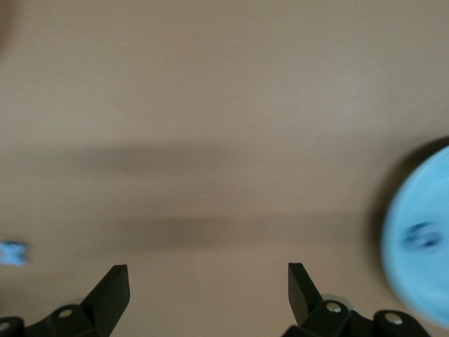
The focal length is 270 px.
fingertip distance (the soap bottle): not found
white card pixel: not found
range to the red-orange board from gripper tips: no red-orange board in this image
